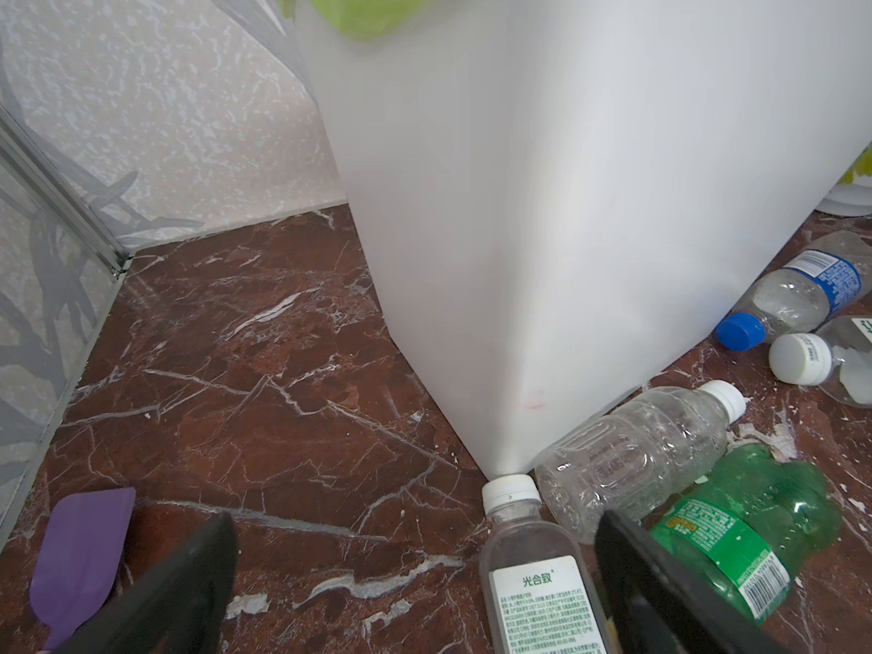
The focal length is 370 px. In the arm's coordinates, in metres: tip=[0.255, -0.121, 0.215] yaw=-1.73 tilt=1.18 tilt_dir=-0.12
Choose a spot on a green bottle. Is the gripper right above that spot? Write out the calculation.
Green bottle: pixel (758, 519)
Going straight down, the gripper lands at: (442, 619)
Error right in the image ≈ 0.189 m
Error up in the image ≈ 0.034 m
Image right, in the arm's axes = (cos(yaw), sin(yaw)) = (cos(-1.73), sin(-1.73)) = (-0.159, -0.987)
Image up, in the arm's axes = (-sin(yaw), cos(yaw)) = (0.987, -0.159)
Move = error right * image right + error up * image up = 0.189 * (-0.159, -0.987) + 0.034 * (0.987, -0.159) = (0.004, -0.192) m
Goal = tip + move = (0.255, -0.121) + (0.004, -0.192) = (0.259, -0.313) m
Distance to move = sqrt(0.004^2 + (-0.192)^2) = 0.192 m
Lined up (within 0.02 m)? 0.192 >= 0.02, so no
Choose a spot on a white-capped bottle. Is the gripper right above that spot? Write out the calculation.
White-capped bottle: pixel (540, 595)
Going straight down, the gripper lands at: (442, 619)
Error right in the image ≈ 0.060 m
Error up in the image ≈ 0.006 m
Image right, in the arm's axes = (cos(yaw), sin(yaw)) = (cos(-1.73), sin(-1.73)) = (-0.159, -0.987)
Image up, in the arm's axes = (-sin(yaw), cos(yaw)) = (0.987, -0.159)
Move = error right * image right + error up * image up = 0.060 * (-0.159, -0.987) + 0.006 * (0.987, -0.159) = (-0.004, -0.060) m
Goal = tip + move = (0.255, -0.121) + (-0.004, -0.060) = (0.251, -0.181) m
Distance to move = sqrt((-0.004)^2 + (-0.060)^2) = 0.060 m
Lined up (within 0.02 m)? 0.060 >= 0.02, so no
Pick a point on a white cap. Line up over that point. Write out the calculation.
White cap: pixel (798, 357)
Going straight down, the gripper lands at: (442, 619)
Error right in the image ≈ 0.300 m
Error up in the image ≈ 0.149 m
Image right, in the arm's axes = (cos(yaw), sin(yaw)) = (cos(-1.73), sin(-1.73)) = (-0.159, -0.987)
Image up, in the arm's axes = (-sin(yaw), cos(yaw)) = (0.987, -0.159)
Move = error right * image right + error up * image up = 0.300 * (-0.159, -0.987) + 0.149 * (0.987, -0.159) = (0.099, -0.320) m
Goal = tip + move = (0.255, -0.121) + (0.099, -0.320) = (0.354, -0.441) m
Distance to move = sqrt(0.099^2 + (-0.320)^2) = 0.335 m
Lined up to begin with (within 0.02 m)? 0.335 >= 0.02, so no
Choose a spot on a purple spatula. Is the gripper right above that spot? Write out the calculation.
Purple spatula: pixel (78, 559)
Going straight down, the gripper lands at: (442, 619)
Error right in the image ≈ -0.284 m
Error up in the image ≈ 0.039 m
Image right, in the arm's axes = (cos(yaw), sin(yaw)) = (cos(-1.73), sin(-1.73)) = (-0.159, -0.987)
Image up, in the arm's axes = (-sin(yaw), cos(yaw)) = (0.987, -0.159)
Move = error right * image right + error up * image up = -0.284 * (-0.159, -0.987) + 0.039 * (0.987, -0.159) = (0.084, 0.274) m
Goal = tip + move = (0.255, -0.121) + (0.084, 0.274) = (0.339, 0.153) m
Distance to move = sqrt(0.084^2 + 0.274^2) = 0.287 m
Lined up (within 0.02 m)? 0.287 >= 0.02, so no
